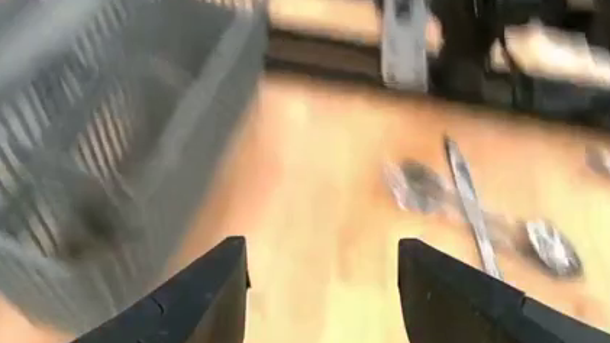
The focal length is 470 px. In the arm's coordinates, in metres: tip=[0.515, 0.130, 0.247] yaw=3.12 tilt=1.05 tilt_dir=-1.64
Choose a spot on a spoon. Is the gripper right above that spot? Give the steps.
Spoon: pixel (533, 238)
Going straight down, the gripper lands: below the picture
Error right in the picture: about 0.228 m
Error up in the picture: about 0.171 m
Picture right, in the arm's axes = (cos(yaw), sin(yaw)) = (cos(3.12), sin(3.12)) = (-1.000, 0.022)
Picture up, in the arm's axes = (-sin(yaw), cos(yaw)) = (-0.022, -1.000)
Move = error right * picture right + error up * picture up = 0.228 * (-1.000, 0.022) + 0.171 * (-0.022, -1.000) = (-0.232, -0.166) m
Target = tip + move = (0.515, 0.130) + (-0.232, -0.166) = (0.283, -0.036) m
Length of the move = sqrt((-0.232)^2 + (-0.166)^2) = 0.285 m
Lined up (within 0.02 m)? 0.285 >= 0.02, so no
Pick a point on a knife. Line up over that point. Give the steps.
Knife: pixel (473, 209)
Going straight down, the gripper lands: below the picture
Error right in the picture: about 0.179 m
Error up in the picture: about 0.200 m
Picture right, in the arm's axes = (cos(yaw), sin(yaw)) = (cos(3.12), sin(3.12)) = (-1.000, 0.022)
Picture up, in the arm's axes = (-sin(yaw), cos(yaw)) = (-0.022, -1.000)
Move = error right * picture right + error up * picture up = 0.179 * (-1.000, 0.022) + 0.200 * (-0.022, -1.000) = (-0.183, -0.196) m
Target = tip + move = (0.515, 0.130) + (-0.183, -0.196) = (0.332, -0.066) m
Length of the move = sqrt((-0.183)^2 + (-0.196)^2) = 0.268 m
Lined up already (within 0.02 m)? 0.268 >= 0.02, so no
